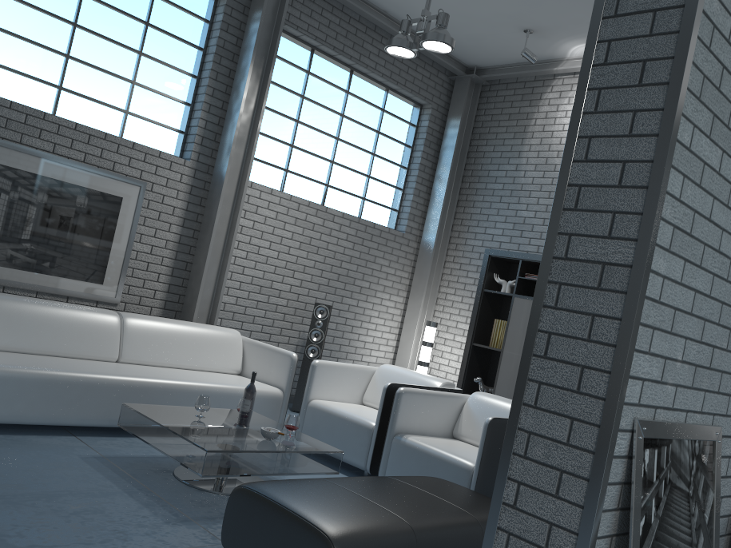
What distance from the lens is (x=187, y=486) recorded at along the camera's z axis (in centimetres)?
368

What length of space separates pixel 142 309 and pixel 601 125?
4.65 m

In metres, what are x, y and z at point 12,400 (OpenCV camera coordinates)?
(-1.95, 0.70, 3.89)

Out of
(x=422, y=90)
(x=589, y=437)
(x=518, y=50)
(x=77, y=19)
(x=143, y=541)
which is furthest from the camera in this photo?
(x=422, y=90)

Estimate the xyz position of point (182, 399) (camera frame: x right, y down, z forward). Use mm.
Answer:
(-1201, 821, 4636)

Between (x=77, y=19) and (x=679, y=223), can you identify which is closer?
(x=679, y=223)

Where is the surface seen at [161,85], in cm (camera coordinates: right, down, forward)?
(-172, -159, 596)

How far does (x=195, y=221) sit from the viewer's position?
20.0 feet

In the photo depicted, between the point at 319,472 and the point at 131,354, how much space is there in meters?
1.87

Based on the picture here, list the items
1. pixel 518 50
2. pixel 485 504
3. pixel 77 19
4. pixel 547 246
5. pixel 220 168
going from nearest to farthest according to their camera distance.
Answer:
1. pixel 547 246
2. pixel 485 504
3. pixel 77 19
4. pixel 220 168
5. pixel 518 50

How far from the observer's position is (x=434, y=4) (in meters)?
6.63

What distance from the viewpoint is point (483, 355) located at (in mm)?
7121

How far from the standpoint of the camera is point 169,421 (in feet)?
12.3

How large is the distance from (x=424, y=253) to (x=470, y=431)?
3.48 metres

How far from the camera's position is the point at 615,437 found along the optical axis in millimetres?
1857

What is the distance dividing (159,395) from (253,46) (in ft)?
10.1

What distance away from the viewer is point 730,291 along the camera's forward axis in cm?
232

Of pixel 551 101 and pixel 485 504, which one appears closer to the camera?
pixel 485 504

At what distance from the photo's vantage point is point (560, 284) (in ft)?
6.64

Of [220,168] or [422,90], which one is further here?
[422,90]

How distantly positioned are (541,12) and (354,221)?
2.68 m

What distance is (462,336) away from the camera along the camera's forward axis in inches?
306

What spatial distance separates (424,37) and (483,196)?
9.63ft
